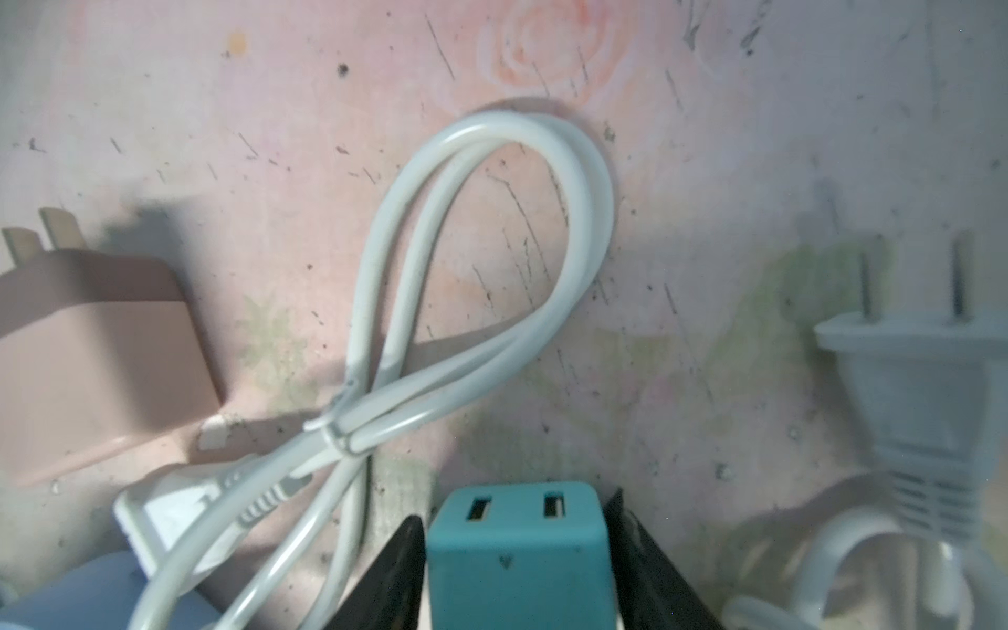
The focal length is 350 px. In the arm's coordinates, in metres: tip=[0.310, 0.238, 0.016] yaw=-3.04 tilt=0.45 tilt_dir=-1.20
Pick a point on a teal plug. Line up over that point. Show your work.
Teal plug: at (520, 567)
Going straight down, the gripper lands at: (511, 528)
Gap right in the picture ≈ 0.005 m
Gap up in the picture ≈ 0.006 m (measured in the arm's xy plane; from this camera angle, the point appears below the landing spot)
Picture right, in the arm's axes = (cos(yaw), sin(yaw)) = (cos(-3.04), sin(-3.04)) = (-0.995, -0.101)
Picture up, in the arm's axes = (-sin(yaw), cos(yaw)) = (0.101, -0.995)
Move = gap right × picture right + gap up × picture up = 0.005 × (-0.995, -0.101) + 0.006 × (0.101, -0.995) = (-0.004, -0.006) m
New position = tip + move = (0.310, 0.238) + (-0.004, -0.006) = (0.306, 0.232) m
Distance to move = √((-0.004)² + (-0.006)²) = 0.007 m
Lined up already (within 0.02 m)? 0.007 < 0.02, so yes
